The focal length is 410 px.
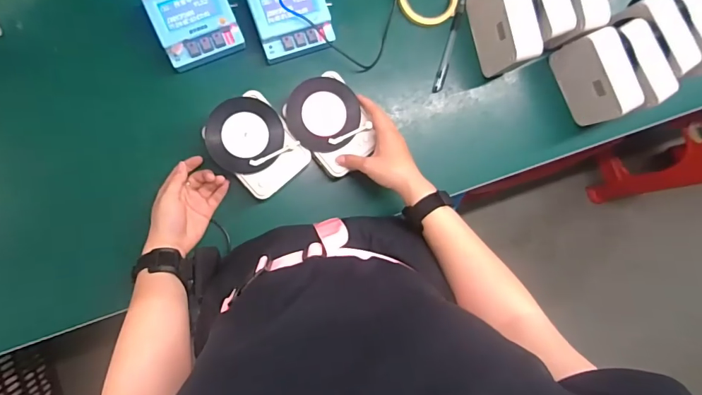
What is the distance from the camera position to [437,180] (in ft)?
2.167

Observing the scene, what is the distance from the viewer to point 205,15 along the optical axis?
1.769 ft

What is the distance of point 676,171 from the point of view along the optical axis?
1179 millimetres

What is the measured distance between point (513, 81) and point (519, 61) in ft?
0.345

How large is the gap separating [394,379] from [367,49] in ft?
1.652

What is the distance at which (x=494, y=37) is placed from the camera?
1.907 ft

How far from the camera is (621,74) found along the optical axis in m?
0.564

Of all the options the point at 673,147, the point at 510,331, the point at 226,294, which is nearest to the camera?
the point at 510,331

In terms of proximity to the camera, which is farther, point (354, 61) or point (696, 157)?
point (696, 157)

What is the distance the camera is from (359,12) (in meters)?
0.607

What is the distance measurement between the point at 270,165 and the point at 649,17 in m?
0.583

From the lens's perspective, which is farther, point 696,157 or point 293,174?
point 696,157

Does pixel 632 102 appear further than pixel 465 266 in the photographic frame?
Yes

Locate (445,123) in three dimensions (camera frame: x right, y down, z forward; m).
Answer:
(0.150, -0.118, 0.643)

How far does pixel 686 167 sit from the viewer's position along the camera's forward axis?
1.148m

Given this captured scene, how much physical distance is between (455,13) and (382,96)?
172 mm

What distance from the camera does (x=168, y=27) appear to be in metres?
0.532

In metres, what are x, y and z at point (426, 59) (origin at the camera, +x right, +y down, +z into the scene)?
(0.115, -0.212, 0.624)

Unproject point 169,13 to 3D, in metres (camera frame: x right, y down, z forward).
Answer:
(-0.237, -0.240, 0.533)

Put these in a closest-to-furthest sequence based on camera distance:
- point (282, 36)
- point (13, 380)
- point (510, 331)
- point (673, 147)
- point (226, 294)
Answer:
point (510, 331), point (226, 294), point (282, 36), point (13, 380), point (673, 147)

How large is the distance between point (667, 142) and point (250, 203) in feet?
5.049

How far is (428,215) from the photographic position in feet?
1.628

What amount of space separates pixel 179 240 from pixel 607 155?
4.428 feet
